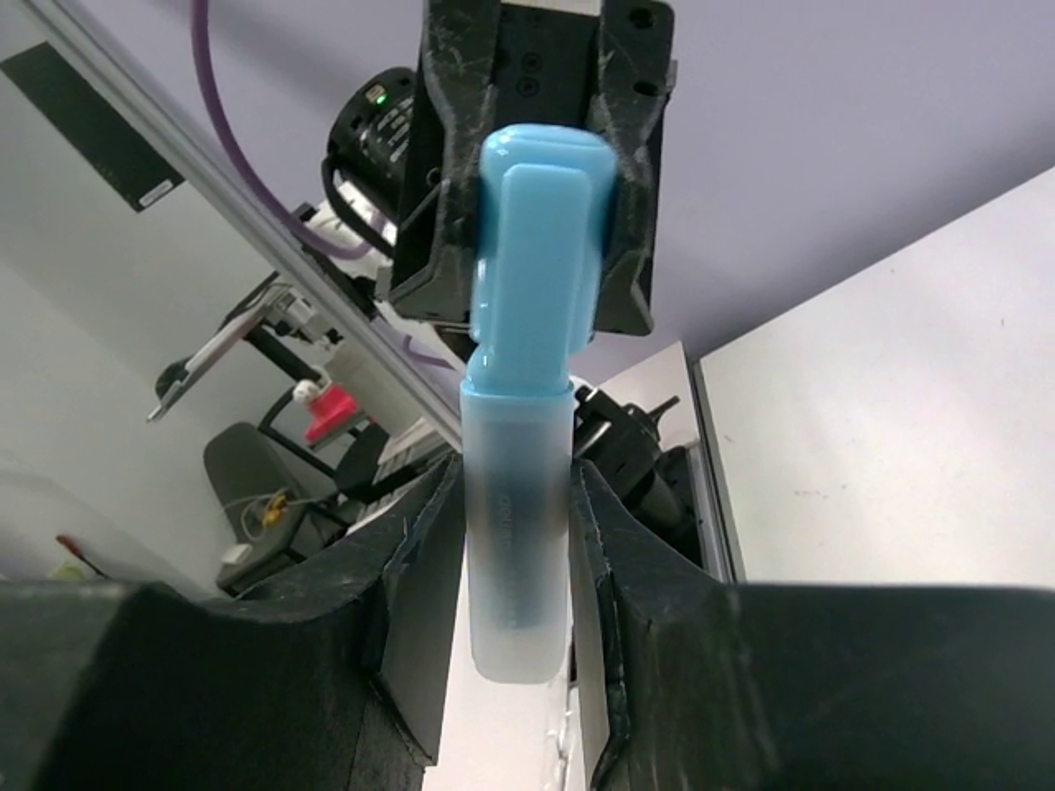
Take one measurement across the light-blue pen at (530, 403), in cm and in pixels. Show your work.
Real span ≈ 2.3 cm
Endpoints: (463, 397), (572, 408)
Span in pixels = √((572 - 463)² + (408 - 397)²) = 110 px
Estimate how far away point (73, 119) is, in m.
0.798
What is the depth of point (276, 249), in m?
0.733
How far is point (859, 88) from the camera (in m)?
0.624
